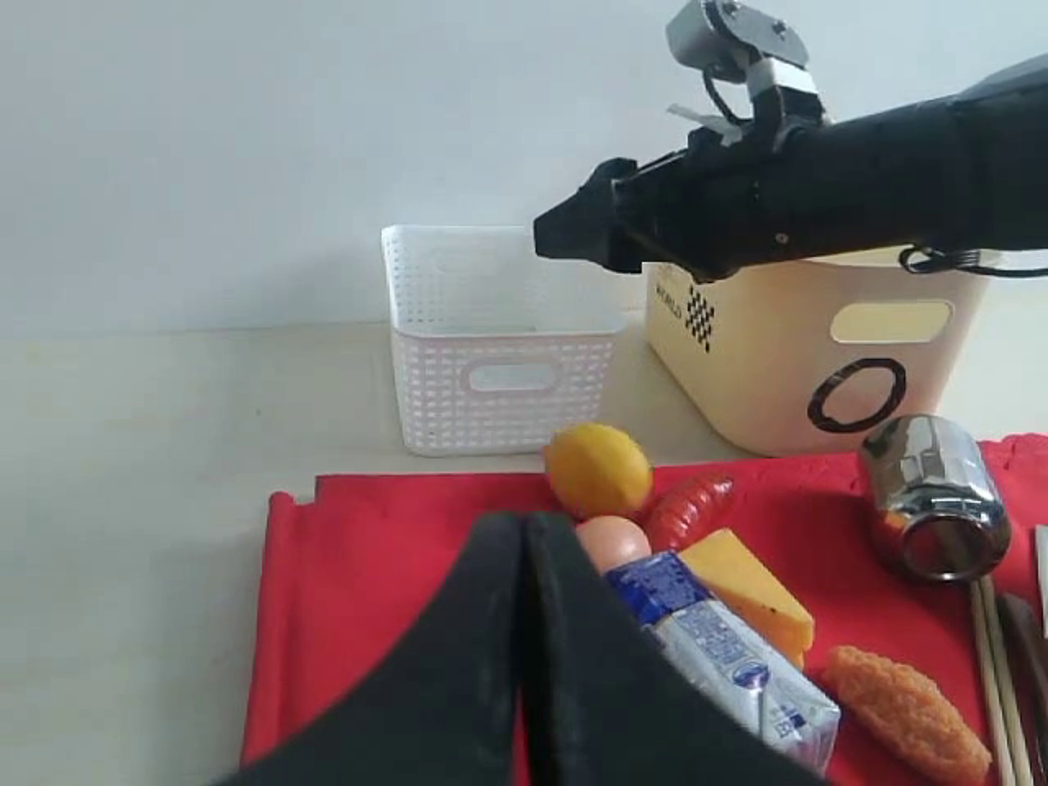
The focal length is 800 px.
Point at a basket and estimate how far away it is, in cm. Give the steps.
Location: (526, 364)
Opposite edges: (392, 342), (614, 334)
Apparent size = sqrt((614 - 392)^2 + (342 - 334)^2) = 222 px
True size: about 13.5 cm
Distance = focal length * true size / apparent size = 800 * 13.5 / 222 = 48.6 cm
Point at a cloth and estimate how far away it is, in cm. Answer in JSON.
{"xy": [357, 557], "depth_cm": 41.1}
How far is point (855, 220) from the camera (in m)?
0.34
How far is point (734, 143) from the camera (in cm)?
37.4
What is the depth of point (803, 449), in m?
0.53
